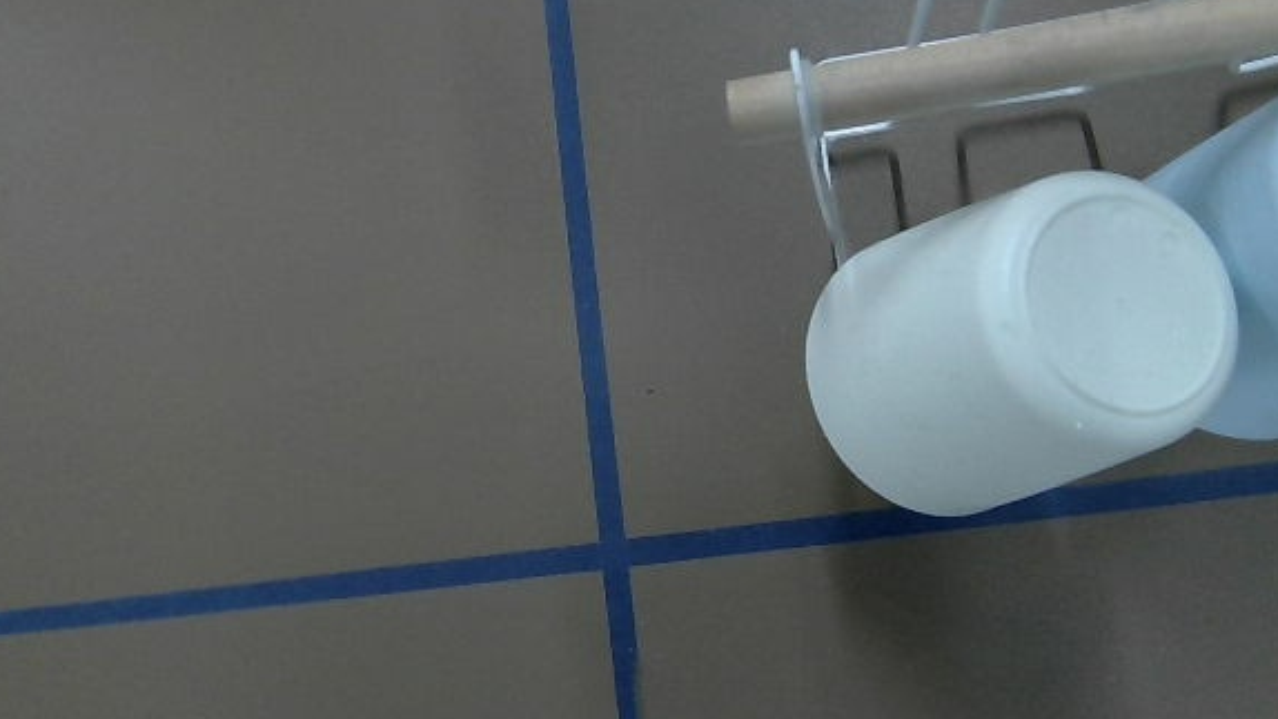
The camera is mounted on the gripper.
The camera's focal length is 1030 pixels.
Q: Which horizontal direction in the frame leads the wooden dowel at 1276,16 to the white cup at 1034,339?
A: Left.
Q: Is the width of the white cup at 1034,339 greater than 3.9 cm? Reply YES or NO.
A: YES.
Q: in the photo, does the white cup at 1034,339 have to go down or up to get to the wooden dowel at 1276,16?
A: Up.
